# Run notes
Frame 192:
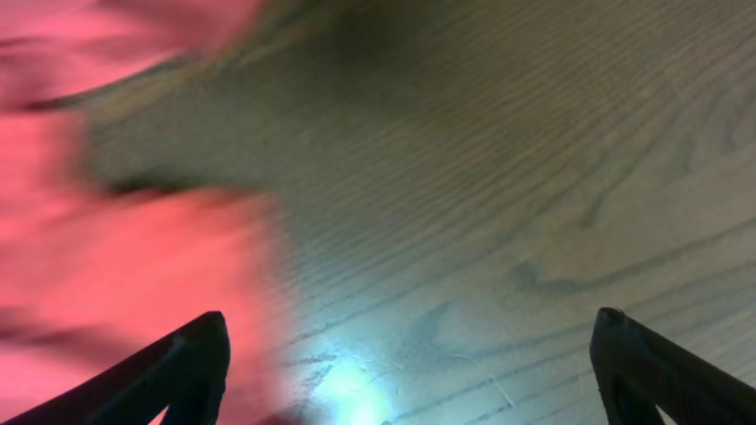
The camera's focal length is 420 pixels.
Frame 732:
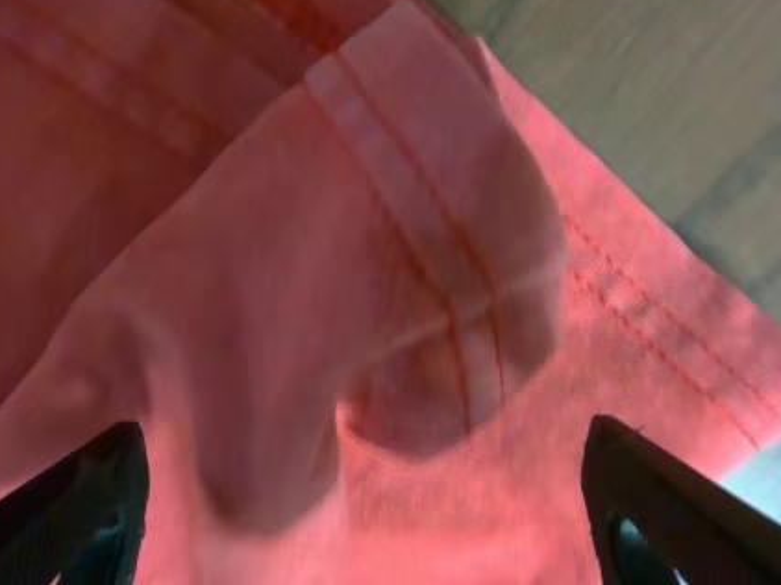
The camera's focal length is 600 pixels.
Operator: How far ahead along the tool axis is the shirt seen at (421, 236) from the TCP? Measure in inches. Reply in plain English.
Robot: Estimated 0.6 inches.
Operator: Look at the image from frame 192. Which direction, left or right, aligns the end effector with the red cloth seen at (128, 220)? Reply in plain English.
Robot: From what I can see, left.
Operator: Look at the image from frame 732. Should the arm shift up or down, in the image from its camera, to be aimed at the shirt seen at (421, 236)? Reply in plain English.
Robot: Looks like up.
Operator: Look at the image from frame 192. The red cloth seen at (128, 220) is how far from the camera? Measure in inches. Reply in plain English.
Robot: Looks like 9.3 inches.
